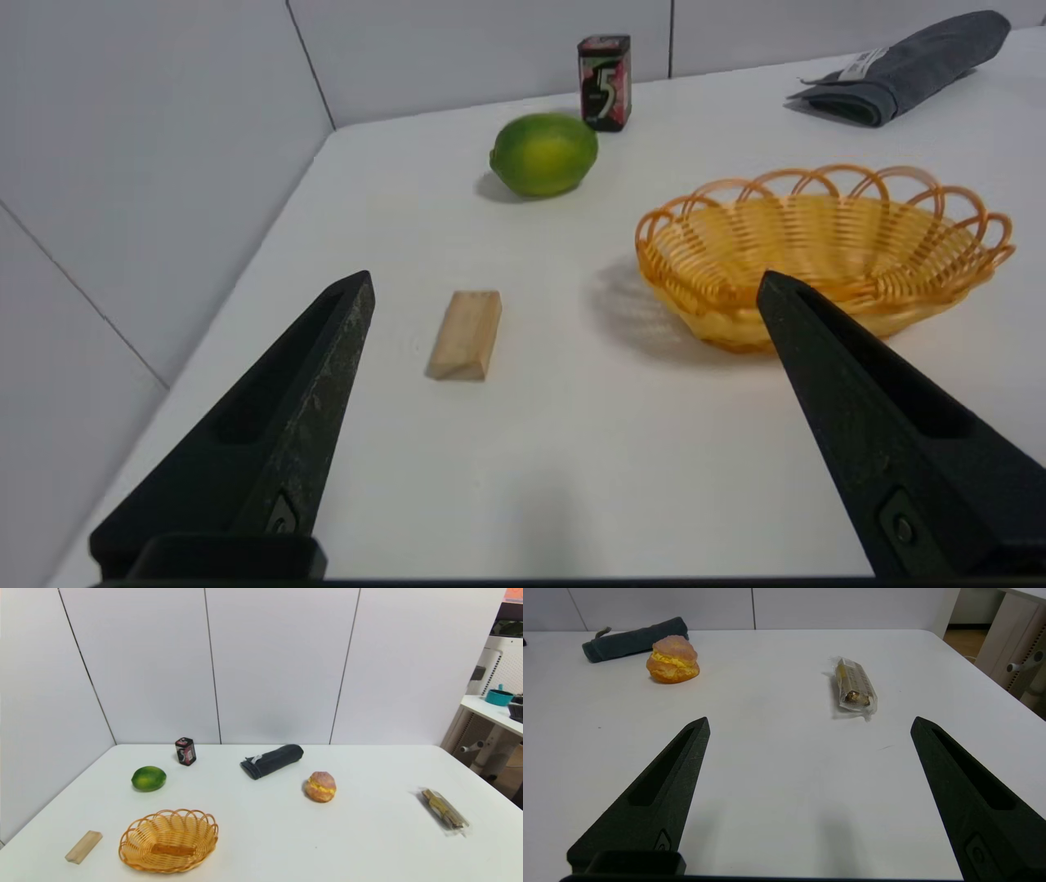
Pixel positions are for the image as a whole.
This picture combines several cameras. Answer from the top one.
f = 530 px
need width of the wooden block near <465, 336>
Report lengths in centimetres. That'd be about 3.4 centimetres.
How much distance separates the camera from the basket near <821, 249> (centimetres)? Roughly 31.6 centimetres.
